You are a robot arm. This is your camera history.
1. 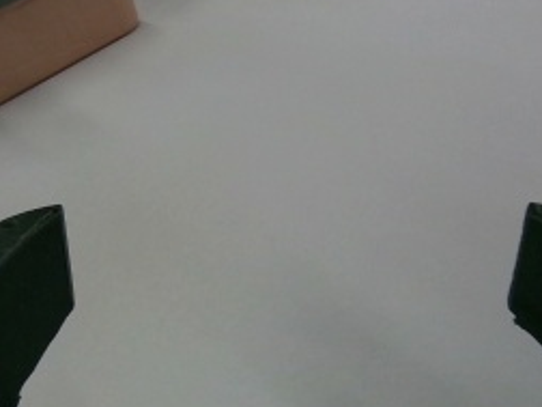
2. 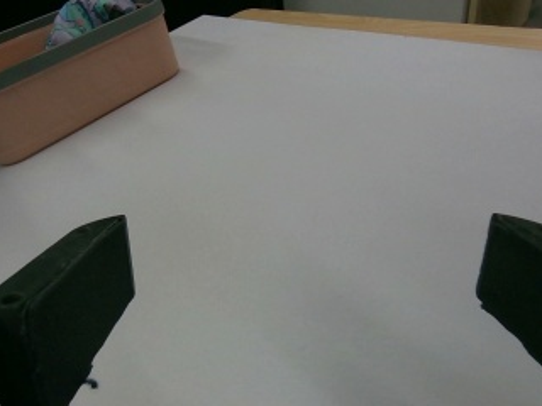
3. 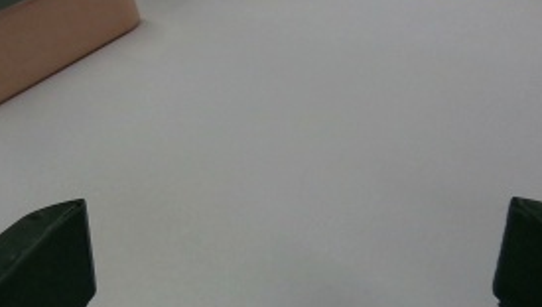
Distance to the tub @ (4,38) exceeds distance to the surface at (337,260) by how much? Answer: 18.2 cm
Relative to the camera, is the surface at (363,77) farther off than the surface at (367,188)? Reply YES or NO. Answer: YES
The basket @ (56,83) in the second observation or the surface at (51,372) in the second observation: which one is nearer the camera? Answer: the surface at (51,372) in the second observation
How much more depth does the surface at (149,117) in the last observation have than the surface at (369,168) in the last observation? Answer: 8.7 cm
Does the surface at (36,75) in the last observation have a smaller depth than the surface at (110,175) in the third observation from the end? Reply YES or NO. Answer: NO
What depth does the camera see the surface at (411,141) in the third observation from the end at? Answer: 26.3 cm
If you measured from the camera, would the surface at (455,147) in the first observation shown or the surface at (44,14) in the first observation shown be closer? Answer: the surface at (455,147) in the first observation shown
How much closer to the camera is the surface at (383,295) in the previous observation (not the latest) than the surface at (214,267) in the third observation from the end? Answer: 3.7 cm
